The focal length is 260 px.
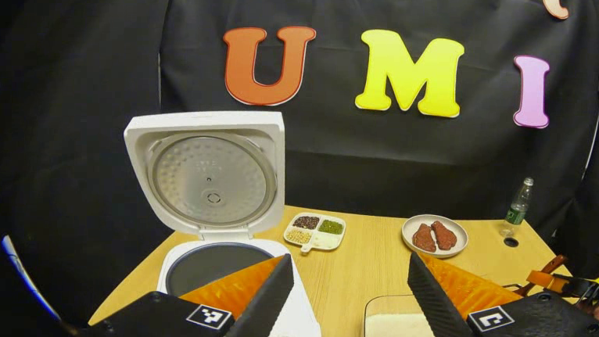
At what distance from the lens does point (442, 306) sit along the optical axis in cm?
7.9

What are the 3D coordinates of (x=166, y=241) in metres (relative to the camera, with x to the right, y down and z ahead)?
(-0.351, 0.213, 0.554)

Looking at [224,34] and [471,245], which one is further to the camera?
[224,34]

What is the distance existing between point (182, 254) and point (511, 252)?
753mm

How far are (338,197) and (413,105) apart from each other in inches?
16.54

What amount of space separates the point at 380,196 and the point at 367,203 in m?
0.053

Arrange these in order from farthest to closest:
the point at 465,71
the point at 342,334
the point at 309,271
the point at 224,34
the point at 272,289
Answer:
1. the point at 224,34
2. the point at 465,71
3. the point at 309,271
4. the point at 342,334
5. the point at 272,289

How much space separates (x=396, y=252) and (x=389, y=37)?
2.285 feet

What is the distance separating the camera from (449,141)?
66.9 cm

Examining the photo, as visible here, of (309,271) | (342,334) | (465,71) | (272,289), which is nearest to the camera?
(272,289)

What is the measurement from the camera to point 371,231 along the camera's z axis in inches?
25.50

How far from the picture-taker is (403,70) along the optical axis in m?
0.646

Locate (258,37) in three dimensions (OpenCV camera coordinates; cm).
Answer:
(-15.6, -46.1, 69.4)

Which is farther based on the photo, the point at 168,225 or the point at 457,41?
the point at 457,41

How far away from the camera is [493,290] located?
0.246 feet

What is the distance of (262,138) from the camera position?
31.6 centimetres

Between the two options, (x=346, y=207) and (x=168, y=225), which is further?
(x=346, y=207)

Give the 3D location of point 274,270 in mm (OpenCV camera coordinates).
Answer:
(-17, 64, 131)

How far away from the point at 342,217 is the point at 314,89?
447 mm

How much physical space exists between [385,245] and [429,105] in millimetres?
485

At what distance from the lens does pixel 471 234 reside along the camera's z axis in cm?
56.6

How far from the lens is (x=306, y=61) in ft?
2.304

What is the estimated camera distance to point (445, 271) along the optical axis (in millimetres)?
106
